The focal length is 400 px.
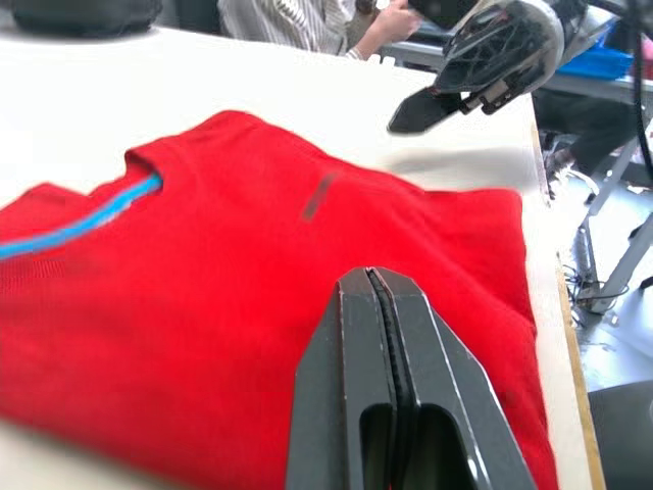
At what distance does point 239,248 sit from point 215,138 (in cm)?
10.3

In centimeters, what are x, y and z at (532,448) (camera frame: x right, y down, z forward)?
(5.9, 5.8, 11.4)

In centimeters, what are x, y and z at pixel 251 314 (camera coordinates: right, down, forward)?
(-2.5, 2.3, 13.1)

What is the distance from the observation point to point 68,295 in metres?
0.133

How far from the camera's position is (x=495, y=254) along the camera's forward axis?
176 millimetres

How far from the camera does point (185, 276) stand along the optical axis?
0.143m

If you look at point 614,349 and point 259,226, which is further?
point 614,349

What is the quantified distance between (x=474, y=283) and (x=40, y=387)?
0.486 feet

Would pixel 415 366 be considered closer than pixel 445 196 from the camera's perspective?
Yes

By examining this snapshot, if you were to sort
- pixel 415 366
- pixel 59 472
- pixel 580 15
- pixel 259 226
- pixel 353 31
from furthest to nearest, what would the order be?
pixel 353 31, pixel 580 15, pixel 259 226, pixel 59 472, pixel 415 366

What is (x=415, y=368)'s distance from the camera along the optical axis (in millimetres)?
62

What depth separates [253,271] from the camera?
0.485 feet

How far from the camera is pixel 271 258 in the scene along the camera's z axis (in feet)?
0.505

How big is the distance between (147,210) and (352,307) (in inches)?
5.25

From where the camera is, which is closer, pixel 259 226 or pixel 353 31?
pixel 259 226

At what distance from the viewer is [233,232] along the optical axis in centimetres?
16.5

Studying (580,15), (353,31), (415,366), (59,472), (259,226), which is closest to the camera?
(415,366)

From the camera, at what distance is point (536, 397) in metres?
0.129

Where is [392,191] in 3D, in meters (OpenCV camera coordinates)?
(0.034, -0.027, 0.208)

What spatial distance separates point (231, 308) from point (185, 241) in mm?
42

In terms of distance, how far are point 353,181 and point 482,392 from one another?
0.155 m

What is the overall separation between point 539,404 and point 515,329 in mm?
25

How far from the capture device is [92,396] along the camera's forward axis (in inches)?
4.39
